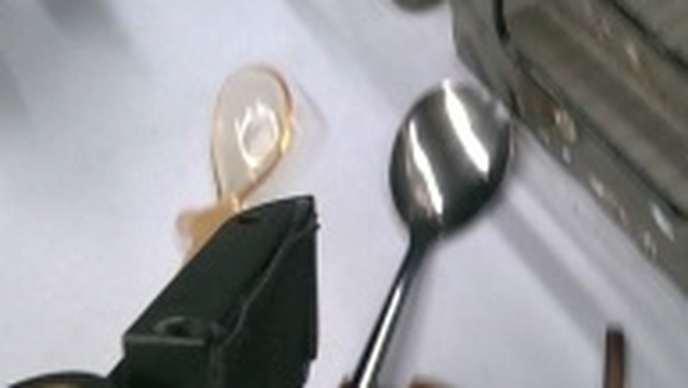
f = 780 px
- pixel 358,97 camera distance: 265 mm
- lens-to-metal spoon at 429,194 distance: 226 mm
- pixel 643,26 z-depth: 157 mm
